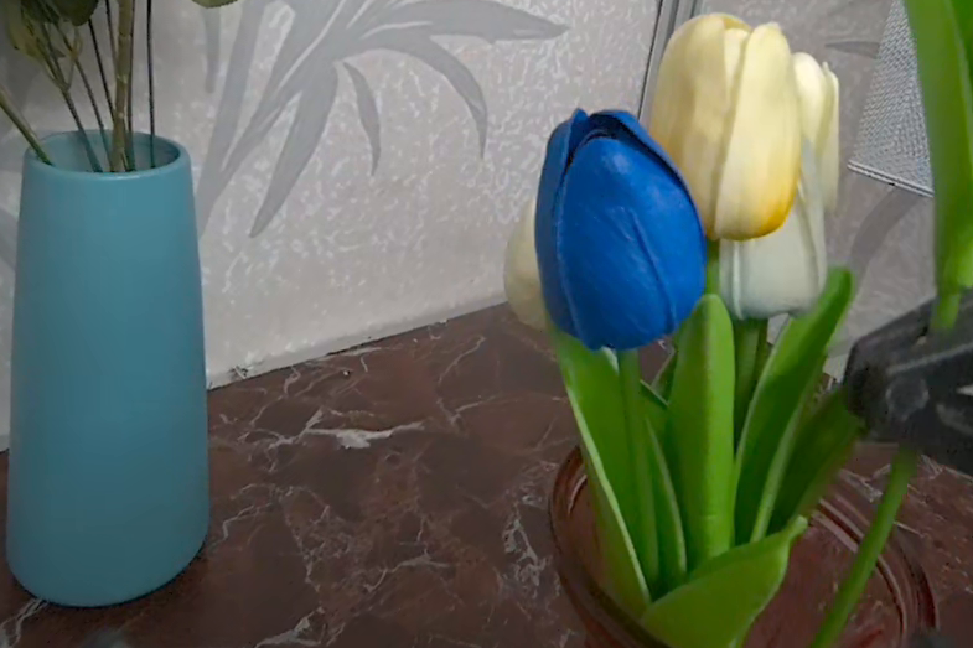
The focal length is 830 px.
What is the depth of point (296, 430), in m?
0.588
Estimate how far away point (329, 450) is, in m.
0.575
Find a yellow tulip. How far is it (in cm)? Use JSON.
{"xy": [726, 122], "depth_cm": 16.5}
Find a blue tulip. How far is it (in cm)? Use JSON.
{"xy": [619, 229], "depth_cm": 15.1}
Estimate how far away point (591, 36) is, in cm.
86.1
